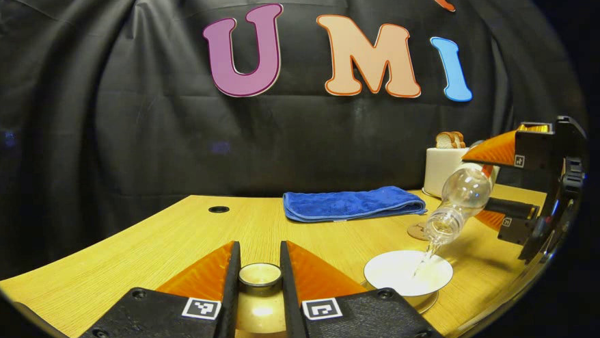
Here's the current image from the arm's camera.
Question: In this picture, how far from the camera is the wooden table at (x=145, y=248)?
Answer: About 27.5 centimeters.

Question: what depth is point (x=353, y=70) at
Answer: About 61.3 centimeters.

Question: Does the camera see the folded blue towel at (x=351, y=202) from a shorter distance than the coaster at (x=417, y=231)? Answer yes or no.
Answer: No.

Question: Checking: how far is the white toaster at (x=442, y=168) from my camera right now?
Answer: About 56.0 centimeters.

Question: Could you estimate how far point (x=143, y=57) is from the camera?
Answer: About 51.2 centimeters.

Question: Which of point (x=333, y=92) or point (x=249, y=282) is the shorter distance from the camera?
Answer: Point (x=249, y=282).

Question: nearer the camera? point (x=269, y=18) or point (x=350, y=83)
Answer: Point (x=269, y=18).

